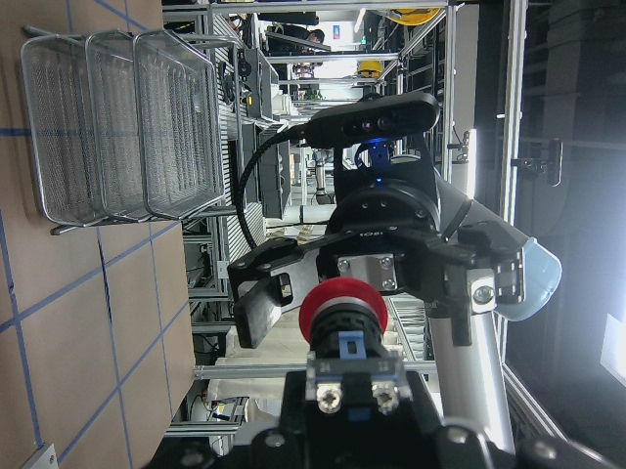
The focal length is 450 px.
Tell me: point x=391, y=162 or point x=35, y=438, which is nearer the camera?
A) point x=391, y=162
B) point x=35, y=438
=> A) point x=391, y=162
Nearer to camera: point x=285, y=306, or point x=355, y=325?
A) point x=285, y=306
B) point x=355, y=325
=> B) point x=355, y=325
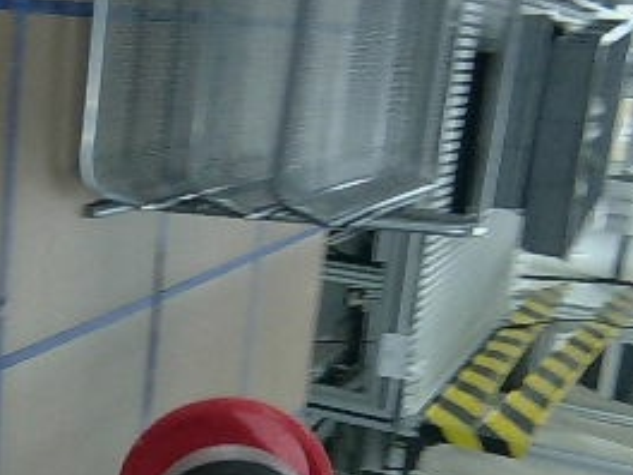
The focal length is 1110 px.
Tell me: point x=181, y=385 or point x=46, y=135, which is nearer the camera?
A) point x=181, y=385
B) point x=46, y=135
=> B) point x=46, y=135
Nearer to camera: point x=49, y=200, or point x=233, y=368?
A) point x=233, y=368
B) point x=49, y=200
=> B) point x=49, y=200
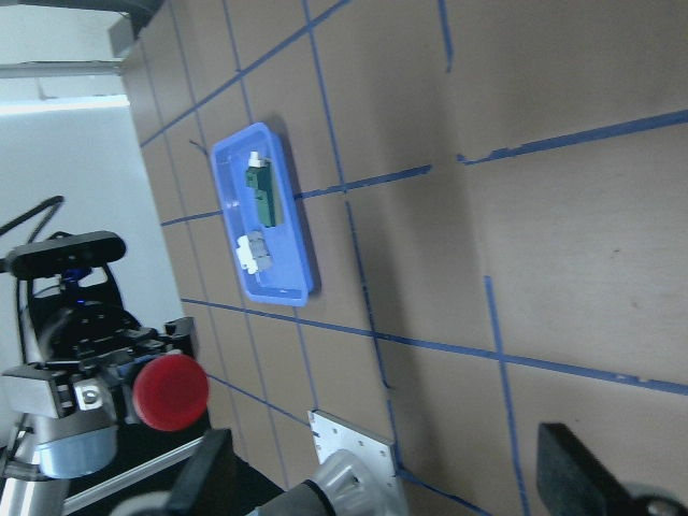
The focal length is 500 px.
Tell me: point x=312, y=381 or point x=362, y=95, which is nearer the camera?
A) point x=362, y=95
B) point x=312, y=381
=> A) point x=362, y=95
Nearer to camera: point x=227, y=40, or point x=377, y=95?
A) point x=377, y=95
B) point x=227, y=40
=> A) point x=377, y=95
